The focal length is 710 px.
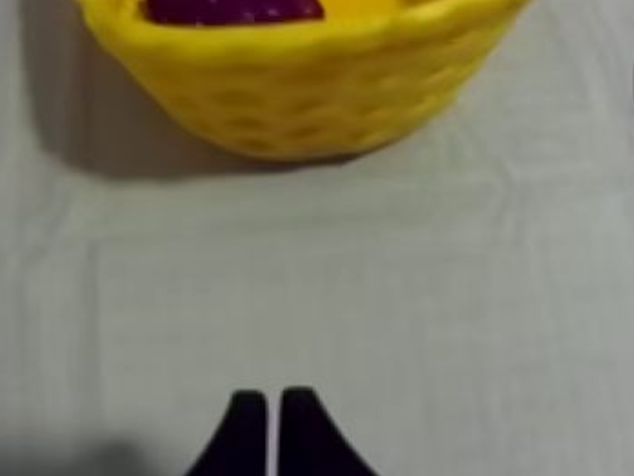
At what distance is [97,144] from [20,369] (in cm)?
11.1

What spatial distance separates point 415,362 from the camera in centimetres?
28.9

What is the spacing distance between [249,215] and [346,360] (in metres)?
0.077

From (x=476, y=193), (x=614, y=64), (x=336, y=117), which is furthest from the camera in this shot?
(x=614, y=64)

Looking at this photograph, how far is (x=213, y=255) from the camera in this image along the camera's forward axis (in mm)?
301

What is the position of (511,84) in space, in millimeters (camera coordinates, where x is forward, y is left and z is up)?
(344, -100, 78)

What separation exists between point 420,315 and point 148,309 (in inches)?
4.55

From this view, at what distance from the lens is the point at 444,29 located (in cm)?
22.7

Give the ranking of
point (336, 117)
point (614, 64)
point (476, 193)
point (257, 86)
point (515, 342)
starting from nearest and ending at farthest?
point (257, 86) < point (336, 117) < point (515, 342) < point (476, 193) < point (614, 64)

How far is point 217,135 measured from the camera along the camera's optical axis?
0.288 metres

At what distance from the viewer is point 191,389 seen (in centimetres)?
27.9

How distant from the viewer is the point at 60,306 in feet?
0.947

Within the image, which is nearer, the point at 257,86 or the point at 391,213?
the point at 257,86

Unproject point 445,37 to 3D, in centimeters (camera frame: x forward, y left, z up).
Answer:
(23.4, -4.5, 6.9)

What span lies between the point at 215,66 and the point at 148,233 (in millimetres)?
107

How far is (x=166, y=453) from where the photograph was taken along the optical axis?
268 mm

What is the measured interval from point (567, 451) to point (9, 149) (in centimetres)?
29.1

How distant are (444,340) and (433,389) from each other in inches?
0.85

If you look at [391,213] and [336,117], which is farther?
[391,213]

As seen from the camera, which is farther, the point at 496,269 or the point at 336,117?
the point at 496,269

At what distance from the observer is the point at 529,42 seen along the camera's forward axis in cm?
35.5

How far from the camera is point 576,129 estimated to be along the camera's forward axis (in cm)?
33.7

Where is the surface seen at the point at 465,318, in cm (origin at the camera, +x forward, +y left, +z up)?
(29.7, -6.4, -3.4)
